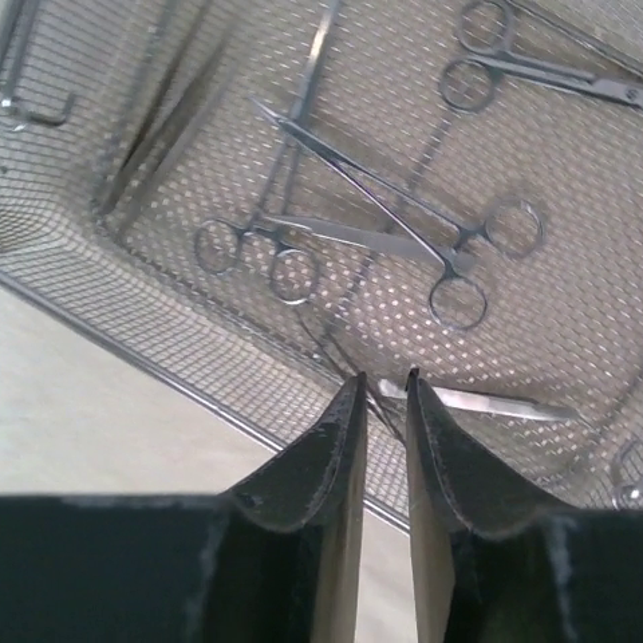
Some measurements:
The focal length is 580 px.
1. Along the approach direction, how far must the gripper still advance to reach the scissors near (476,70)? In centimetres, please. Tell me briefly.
19.1 cm.
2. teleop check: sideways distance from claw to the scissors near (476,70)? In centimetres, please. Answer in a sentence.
My estimate is 4.3 cm to the right.
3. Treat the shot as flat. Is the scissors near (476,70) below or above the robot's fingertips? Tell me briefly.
The scissors near (476,70) appears above the robot's fingertips in the shot.
